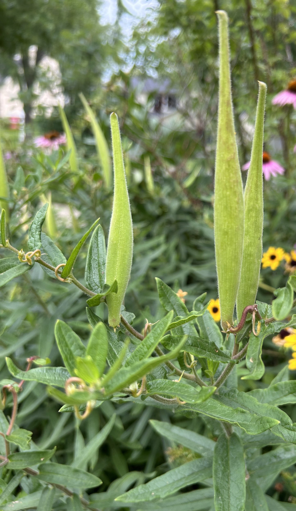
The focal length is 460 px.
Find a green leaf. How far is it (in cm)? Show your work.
Pixel: (232, 416)
Opposite edges: (174, 407), (275, 425)
Span in the image = √((275 − 174)² + (425 − 407)²) = 103 px
Real span ≈ 4.2 cm
Depth = focal length × real span / span in the image = 460 × 4.2 / 103 = 18.8 cm
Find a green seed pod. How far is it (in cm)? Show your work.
Pixel: (227, 187)
Opposite edges: (221, 10), (229, 322)
Span in the image = √((229 − 221)² + (322 − 10)²) = 312 px
Real span ≈ 12.4 cm
Depth = focal length × real span / span in the image = 460 × 12.4 / 312 = 18.3 cm
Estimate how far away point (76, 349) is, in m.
0.17
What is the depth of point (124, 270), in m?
0.20
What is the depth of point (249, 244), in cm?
19.5
